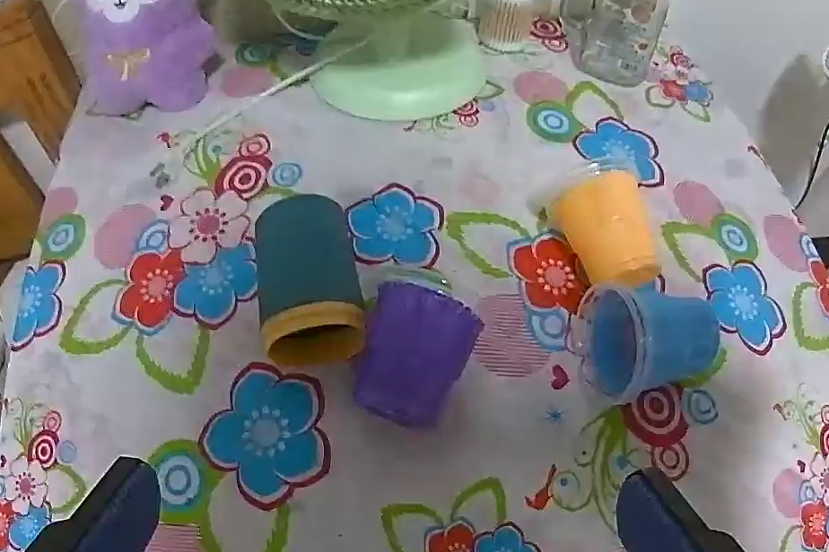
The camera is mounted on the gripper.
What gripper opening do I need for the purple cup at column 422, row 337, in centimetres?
About 6.0 centimetres.
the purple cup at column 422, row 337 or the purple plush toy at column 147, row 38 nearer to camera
The purple cup is nearer.
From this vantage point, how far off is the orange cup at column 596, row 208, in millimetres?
The depth is 358 millimetres.
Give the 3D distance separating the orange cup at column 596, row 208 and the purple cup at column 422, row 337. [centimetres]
It's about 15.8 centimetres.
